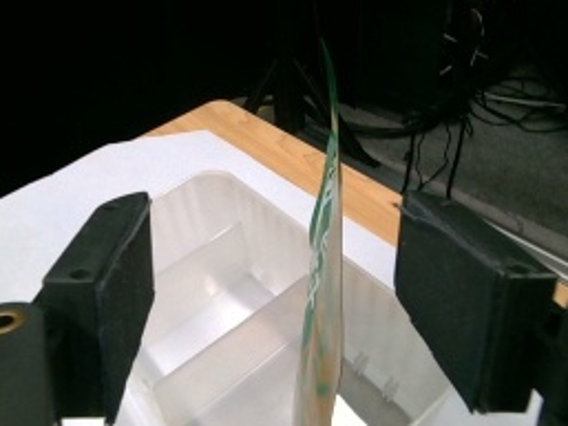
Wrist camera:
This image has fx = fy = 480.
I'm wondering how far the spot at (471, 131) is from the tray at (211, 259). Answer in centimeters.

Around 151.5 centimeters.

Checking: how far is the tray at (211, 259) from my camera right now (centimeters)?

The tray at (211, 259) sits about 37.0 centimeters away.

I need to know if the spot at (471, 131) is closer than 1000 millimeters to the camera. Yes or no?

no

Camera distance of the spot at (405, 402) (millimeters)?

Its depth is about 324 millimeters.

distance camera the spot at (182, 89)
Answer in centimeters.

It's roughly 150.3 centimeters from the lens.

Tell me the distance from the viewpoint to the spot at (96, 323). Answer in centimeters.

It's 6.7 centimeters away.

